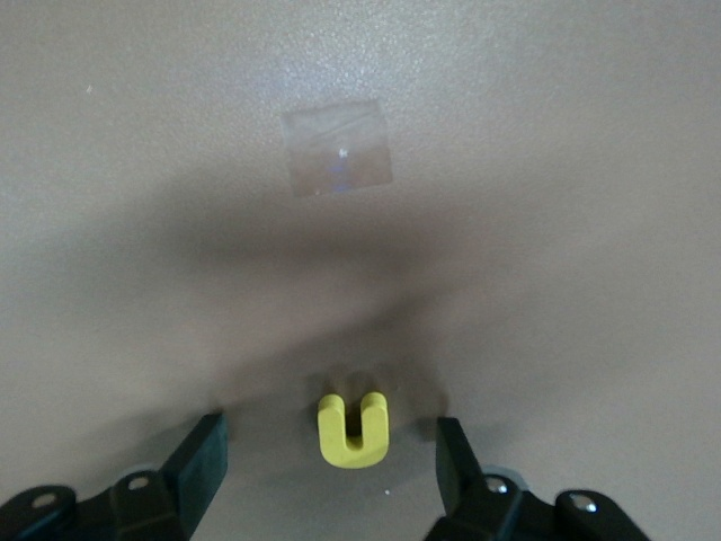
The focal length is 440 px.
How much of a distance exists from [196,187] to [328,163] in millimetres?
40

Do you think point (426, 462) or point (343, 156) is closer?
point (343, 156)

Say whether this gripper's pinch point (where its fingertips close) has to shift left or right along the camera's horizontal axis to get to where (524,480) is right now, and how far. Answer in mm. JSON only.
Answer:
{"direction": "right", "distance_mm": 70}

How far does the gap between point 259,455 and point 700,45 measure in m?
0.19

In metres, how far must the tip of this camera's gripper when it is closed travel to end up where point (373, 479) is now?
0.02

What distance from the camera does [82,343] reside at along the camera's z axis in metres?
0.14

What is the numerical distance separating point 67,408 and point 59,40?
116 mm

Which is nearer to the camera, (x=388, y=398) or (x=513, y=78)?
(x=513, y=78)

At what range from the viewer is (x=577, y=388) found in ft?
0.49

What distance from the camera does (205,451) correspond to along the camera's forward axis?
132 millimetres

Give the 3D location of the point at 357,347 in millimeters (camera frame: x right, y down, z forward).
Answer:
(-2, 25, 145)

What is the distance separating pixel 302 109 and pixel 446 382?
0.10m

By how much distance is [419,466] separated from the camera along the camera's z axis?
0.16 metres

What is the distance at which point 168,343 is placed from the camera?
0.469ft

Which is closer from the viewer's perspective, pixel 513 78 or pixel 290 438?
pixel 513 78

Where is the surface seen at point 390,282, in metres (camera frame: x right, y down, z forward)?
(0.009, 0.003, 0.139)

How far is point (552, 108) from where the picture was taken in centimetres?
12.6

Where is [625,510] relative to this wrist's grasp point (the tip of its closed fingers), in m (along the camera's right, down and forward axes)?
(0.111, 0.031, 0.000)

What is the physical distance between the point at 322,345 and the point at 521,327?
0.07 metres

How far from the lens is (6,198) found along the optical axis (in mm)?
129

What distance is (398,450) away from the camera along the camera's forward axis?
156 mm

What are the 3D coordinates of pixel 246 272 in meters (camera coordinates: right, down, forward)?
(-0.037, 0.000, 0.137)

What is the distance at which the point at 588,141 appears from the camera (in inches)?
5.05

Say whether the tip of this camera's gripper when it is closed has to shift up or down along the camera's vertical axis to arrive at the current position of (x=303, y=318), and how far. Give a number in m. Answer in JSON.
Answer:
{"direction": "up", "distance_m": 0.045}

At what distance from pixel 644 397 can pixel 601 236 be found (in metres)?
0.06
